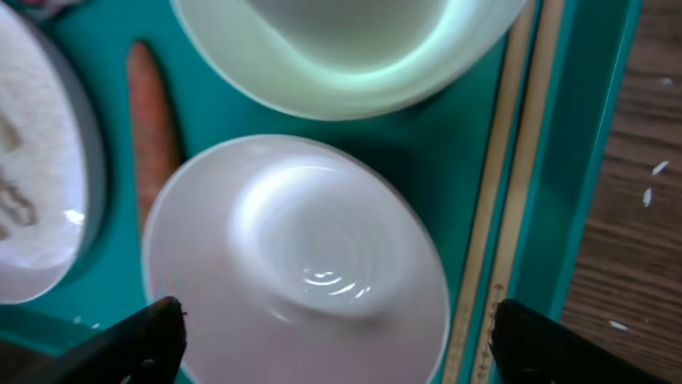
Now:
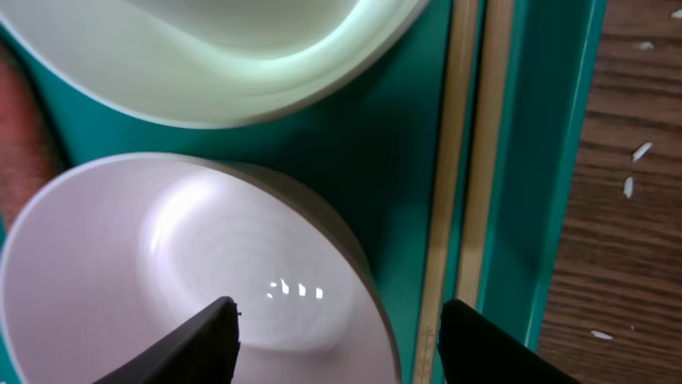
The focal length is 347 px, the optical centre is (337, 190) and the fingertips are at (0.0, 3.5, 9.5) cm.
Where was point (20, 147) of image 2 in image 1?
[158, 129]
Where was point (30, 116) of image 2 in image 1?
[164, 106]
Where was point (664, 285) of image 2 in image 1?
[676, 285]
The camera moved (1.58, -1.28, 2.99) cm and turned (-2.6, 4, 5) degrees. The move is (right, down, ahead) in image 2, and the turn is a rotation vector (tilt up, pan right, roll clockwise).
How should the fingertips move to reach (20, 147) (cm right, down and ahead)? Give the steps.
Match in image 1: (158, 129)
Lens distortion: small
With the camera's turn undone = (158, 129) rotated by (2.6, -4, -5) degrees = (119, 128)
Parallax in x = 119 - 20 = 99 px
Pixels from centre = 119 - 337 = -218 px
Depth = (focal length * move right - pixels from centre * move ahead) / parallax = (347 * 1.58 - (-218) * 2.99) / 99 = (548.26 - (-651.82)) / 99 = 1200.08 / 99 = 12.1 cm
Right of the camera = (x - centre x) * depth / focal length = (20 - 337) * 12.1 / 347 = -11.1 cm
Down from the camera = (y - centre y) * depth / focal length = (147 - 190) * 12.1 / 347 = -1.5 cm
Offset = (right, down, depth) - fingertips = (-11.1, -1.5, 12.1) - (0.0, 3.5, 9.5) = (-11.1, -5.0, 2.6) cm
Between the fingers? no
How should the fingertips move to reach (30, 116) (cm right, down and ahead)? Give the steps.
Match in image 1: (164, 106)
Lens distortion: small
With the camera's turn undone = (164, 106) rotated by (2.6, -4, -5) degrees = (123, 103)
Parallax in x = 123 - 30 = 93 px
Pixels from centre = 123 - 337 = -214 px
Depth = (focal length * move right - pixels from centre * move ahead) / parallax = (347 * 1.58 - (-214) * 2.99) / 93 = (548.26 - (-639.86)) / 93 = 1188.12 / 93 = 12.8 cm
Right of the camera ≈ -11.5 cm
Down from the camera ≈ -2.7 cm
Offset = (right, down, depth) - fingertips = (-11.5, -2.7, 12.8) - (0.0, 3.5, 9.5) = (-11.5, -6.2, 3.3) cm
Between the fingers? no
